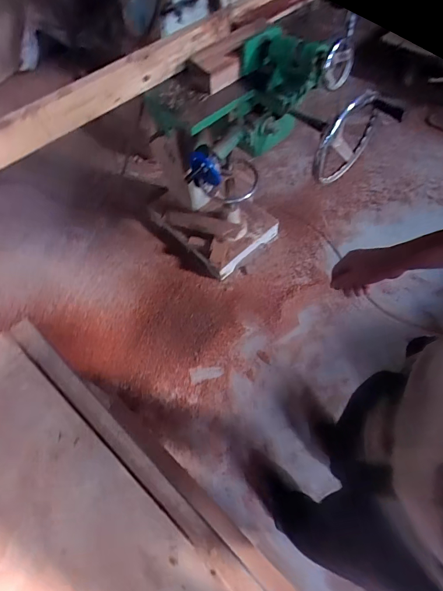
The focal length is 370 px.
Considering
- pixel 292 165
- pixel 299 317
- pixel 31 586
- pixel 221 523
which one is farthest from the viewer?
pixel 292 165

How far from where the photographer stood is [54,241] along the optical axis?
1.73 meters

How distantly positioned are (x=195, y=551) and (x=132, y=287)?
47.08 inches

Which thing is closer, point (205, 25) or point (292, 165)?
point (205, 25)

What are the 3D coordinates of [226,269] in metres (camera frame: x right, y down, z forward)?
(0.021, -0.110, 1.556)

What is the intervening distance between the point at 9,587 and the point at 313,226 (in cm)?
156.4

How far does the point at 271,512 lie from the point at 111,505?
2.392ft

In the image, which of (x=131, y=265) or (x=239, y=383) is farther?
(x=131, y=265)

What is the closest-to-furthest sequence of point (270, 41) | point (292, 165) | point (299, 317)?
point (270, 41) < point (299, 317) < point (292, 165)

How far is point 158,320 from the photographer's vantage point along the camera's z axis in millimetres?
1509

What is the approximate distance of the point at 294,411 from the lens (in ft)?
4.38

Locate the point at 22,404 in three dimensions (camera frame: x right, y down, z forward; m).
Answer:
(-0.364, 0.200, 0.674)

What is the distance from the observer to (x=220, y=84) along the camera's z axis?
0.87m

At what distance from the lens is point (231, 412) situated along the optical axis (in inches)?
52.78

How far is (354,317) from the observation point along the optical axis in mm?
1505

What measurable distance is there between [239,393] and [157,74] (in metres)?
1.05

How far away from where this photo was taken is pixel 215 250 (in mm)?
1528

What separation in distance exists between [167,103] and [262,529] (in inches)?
49.71

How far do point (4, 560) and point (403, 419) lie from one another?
0.62 metres

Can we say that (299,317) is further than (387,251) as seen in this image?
Yes

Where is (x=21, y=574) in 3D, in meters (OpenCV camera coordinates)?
(-0.304, 0.424, 0.559)

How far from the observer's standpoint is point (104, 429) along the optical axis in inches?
26.22

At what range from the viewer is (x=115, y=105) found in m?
0.86
